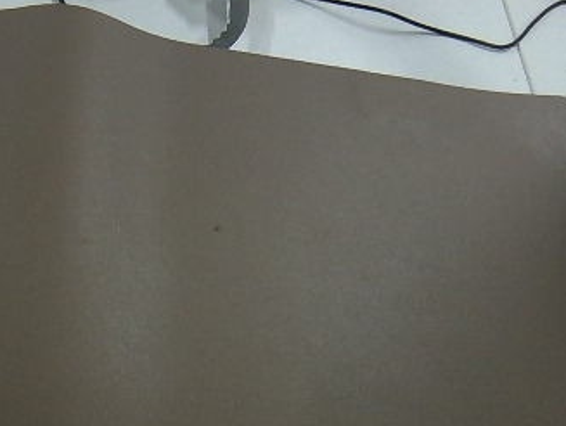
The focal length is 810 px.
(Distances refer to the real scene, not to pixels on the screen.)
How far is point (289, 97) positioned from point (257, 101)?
0.74 inches

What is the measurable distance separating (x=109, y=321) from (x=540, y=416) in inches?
7.50

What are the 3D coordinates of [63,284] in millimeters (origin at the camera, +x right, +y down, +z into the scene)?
(-89, 29, 320)

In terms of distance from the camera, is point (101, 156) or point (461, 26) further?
point (461, 26)

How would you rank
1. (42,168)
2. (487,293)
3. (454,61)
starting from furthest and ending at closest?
1. (454,61)
2. (487,293)
3. (42,168)

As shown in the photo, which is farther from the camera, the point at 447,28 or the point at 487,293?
the point at 447,28

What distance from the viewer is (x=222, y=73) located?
419 mm

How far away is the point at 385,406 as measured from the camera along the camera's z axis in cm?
33.2

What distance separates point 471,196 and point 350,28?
26.7cm

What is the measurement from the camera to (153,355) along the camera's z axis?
313 mm

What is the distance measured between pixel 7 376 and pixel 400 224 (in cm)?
19.8

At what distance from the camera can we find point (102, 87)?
38.9 centimetres

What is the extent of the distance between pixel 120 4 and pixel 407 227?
303 mm

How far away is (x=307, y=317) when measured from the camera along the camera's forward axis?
1.136 ft

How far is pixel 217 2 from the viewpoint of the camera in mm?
611

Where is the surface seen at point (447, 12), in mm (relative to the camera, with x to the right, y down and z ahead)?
(134, -163, 695)

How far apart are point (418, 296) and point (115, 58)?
187mm

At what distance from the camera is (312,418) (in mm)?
319

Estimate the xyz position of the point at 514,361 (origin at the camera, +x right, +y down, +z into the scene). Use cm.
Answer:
(10.4, 6.7, 36.7)

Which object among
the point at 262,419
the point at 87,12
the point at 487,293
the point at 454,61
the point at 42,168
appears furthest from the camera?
the point at 454,61

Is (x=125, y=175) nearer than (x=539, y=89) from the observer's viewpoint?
Yes

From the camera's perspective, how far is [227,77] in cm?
41.9

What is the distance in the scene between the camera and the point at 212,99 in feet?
1.332
